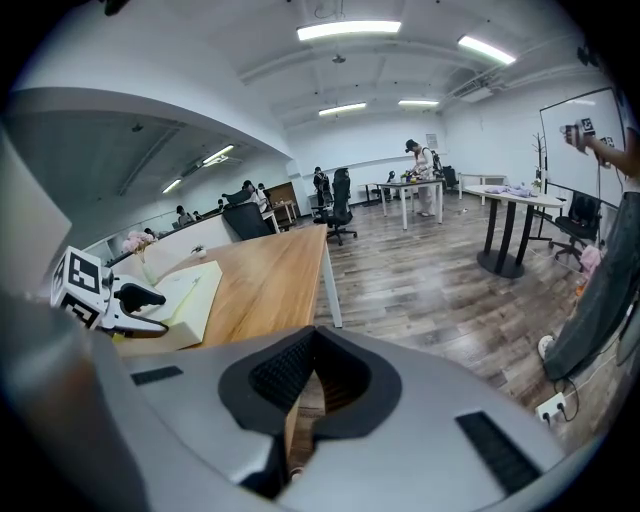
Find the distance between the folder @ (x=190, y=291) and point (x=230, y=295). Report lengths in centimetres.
~11 cm
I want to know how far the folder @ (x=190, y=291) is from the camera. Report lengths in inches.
~10 in
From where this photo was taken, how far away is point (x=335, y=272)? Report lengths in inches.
~68 in
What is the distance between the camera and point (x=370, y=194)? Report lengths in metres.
~4.85 m
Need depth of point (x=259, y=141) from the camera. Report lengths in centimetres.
~238 cm
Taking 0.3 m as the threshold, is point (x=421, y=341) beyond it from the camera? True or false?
true
